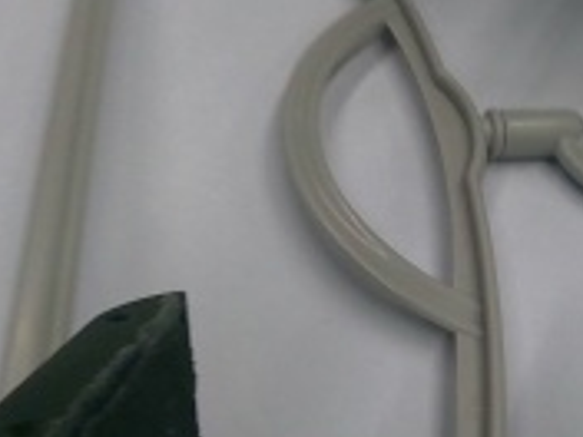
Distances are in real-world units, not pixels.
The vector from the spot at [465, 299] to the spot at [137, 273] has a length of 3.1 inches.
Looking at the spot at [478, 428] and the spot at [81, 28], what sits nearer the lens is the spot at [478, 428].
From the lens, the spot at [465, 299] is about 6.5 inches away.
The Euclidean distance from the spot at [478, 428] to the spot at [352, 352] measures 1.3 inches.
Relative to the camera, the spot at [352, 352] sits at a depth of 6.4 inches.
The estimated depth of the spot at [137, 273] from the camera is 7.1 inches.
